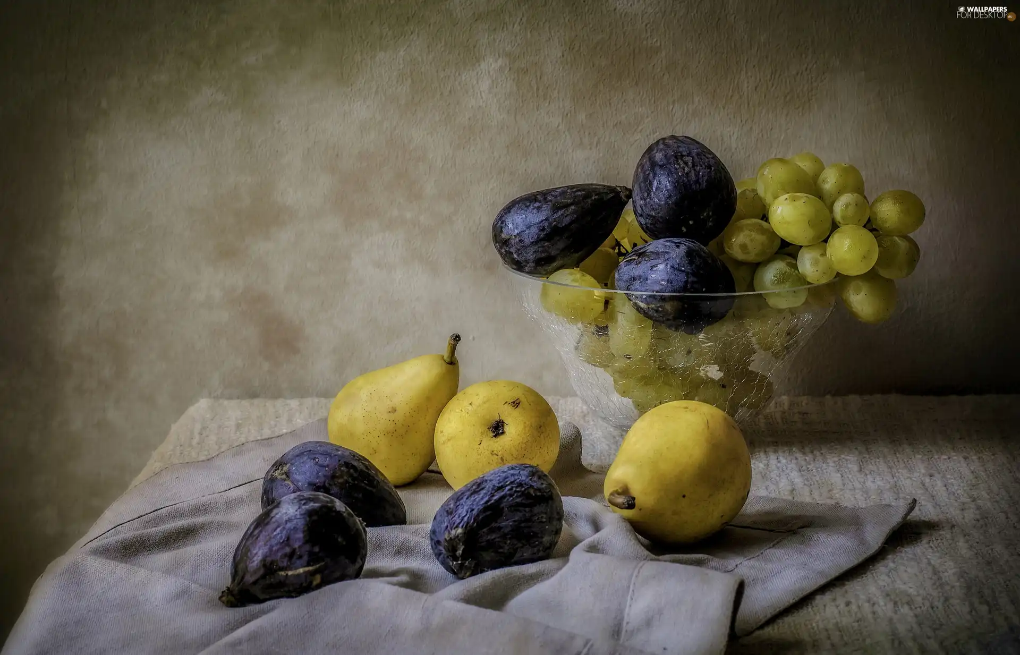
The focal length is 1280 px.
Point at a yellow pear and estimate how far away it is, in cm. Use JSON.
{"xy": [679, 473], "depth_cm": 49.3}
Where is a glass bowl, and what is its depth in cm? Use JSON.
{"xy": [672, 357], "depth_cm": 56.4}
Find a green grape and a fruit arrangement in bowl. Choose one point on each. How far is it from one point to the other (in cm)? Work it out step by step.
Green grape: pixel (800, 218), depth ≈ 54.6 cm
Fruit arrangement in bowl: pixel (703, 273), depth ≈ 53.0 cm
Gap in the image plane ≈ 5.0 cm
Depth gap = 54.6 - 53.0 = 1.6 cm
Straight-line distance = √(gap in the image plane² + depth gap²) = √(5.0² + 1.6²) = 5.2 cm
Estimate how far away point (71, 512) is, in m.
0.719
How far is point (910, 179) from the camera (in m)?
0.654
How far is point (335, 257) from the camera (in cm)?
69.6
